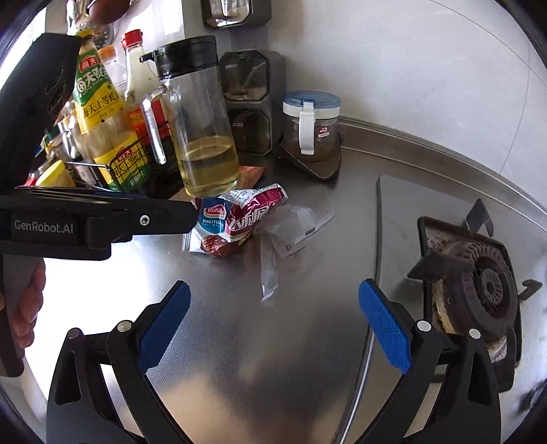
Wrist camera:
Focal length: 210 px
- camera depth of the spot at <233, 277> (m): 0.188
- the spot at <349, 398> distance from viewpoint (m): 0.110
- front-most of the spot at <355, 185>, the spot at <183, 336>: spot at <183, 336>
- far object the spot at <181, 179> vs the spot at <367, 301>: spot at <181, 179>
